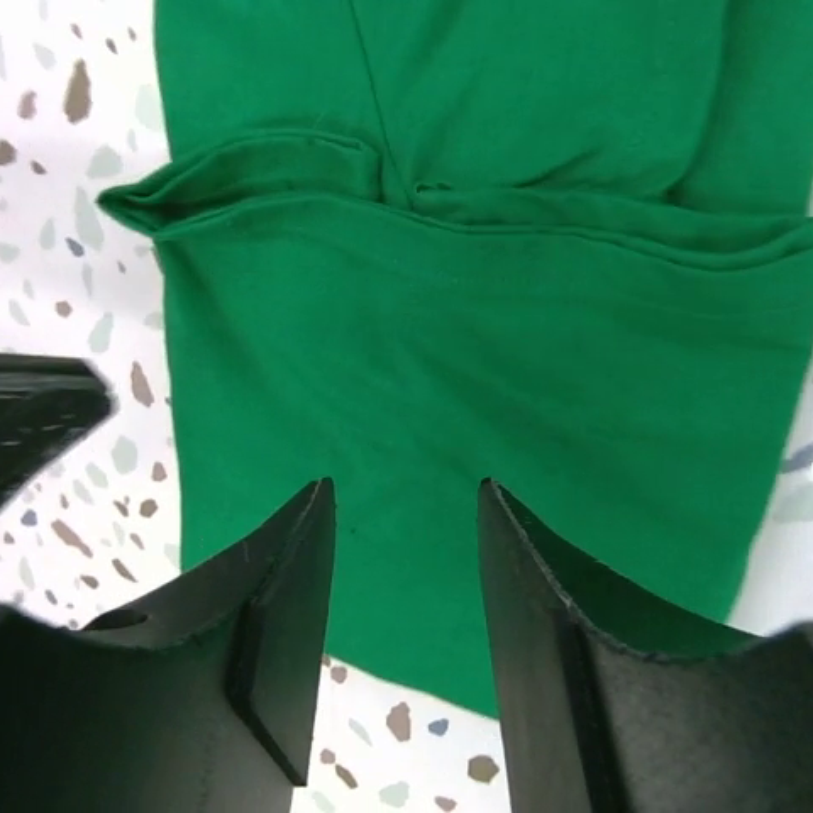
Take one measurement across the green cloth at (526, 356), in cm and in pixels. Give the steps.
Actual size ≈ 22.6 cm
Opposite edges: (170, 356), (808, 356)
Apparent size = 808 - 170 = 638 px
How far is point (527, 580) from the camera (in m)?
0.09
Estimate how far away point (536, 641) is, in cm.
7.9
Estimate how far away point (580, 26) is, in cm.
18.0
